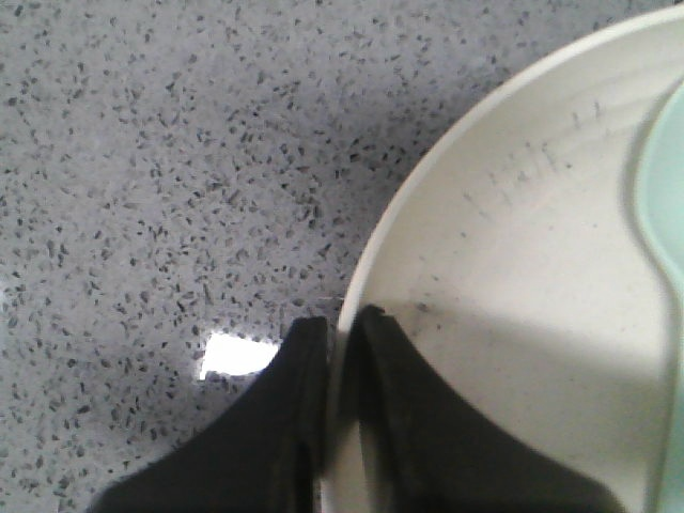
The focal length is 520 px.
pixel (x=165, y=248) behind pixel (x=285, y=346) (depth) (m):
0.043
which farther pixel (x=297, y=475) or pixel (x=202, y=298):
pixel (x=202, y=298)
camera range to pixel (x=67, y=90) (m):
0.155
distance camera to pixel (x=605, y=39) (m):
0.116
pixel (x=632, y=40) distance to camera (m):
0.117
